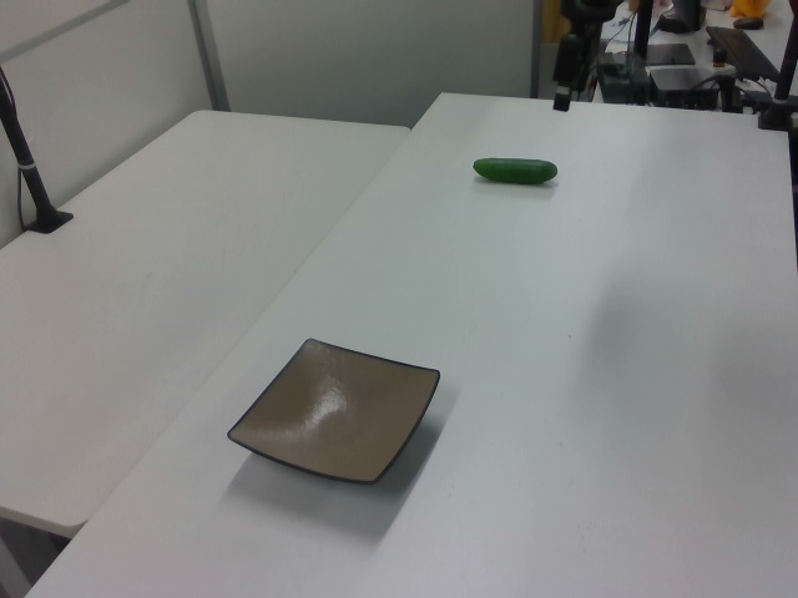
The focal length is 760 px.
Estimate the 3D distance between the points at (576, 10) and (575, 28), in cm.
2.2
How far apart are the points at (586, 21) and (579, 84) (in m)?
0.14
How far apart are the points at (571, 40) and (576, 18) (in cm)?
3.6
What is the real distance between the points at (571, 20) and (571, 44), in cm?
4.0
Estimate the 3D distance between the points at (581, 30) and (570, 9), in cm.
3.1
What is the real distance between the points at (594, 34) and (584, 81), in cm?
8.5
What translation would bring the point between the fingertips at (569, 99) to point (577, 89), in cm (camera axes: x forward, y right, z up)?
3.1, 2.0, 2.3
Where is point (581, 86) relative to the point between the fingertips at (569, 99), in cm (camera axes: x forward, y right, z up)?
2.7, 2.4, 2.5
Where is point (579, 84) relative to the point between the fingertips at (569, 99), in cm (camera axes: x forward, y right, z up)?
2.7, 2.1, 2.9
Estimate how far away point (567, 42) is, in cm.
97.9
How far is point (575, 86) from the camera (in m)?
1.12
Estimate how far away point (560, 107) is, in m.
1.05
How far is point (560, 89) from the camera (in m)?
1.03
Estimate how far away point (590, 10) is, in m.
0.98
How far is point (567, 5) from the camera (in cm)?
99.0
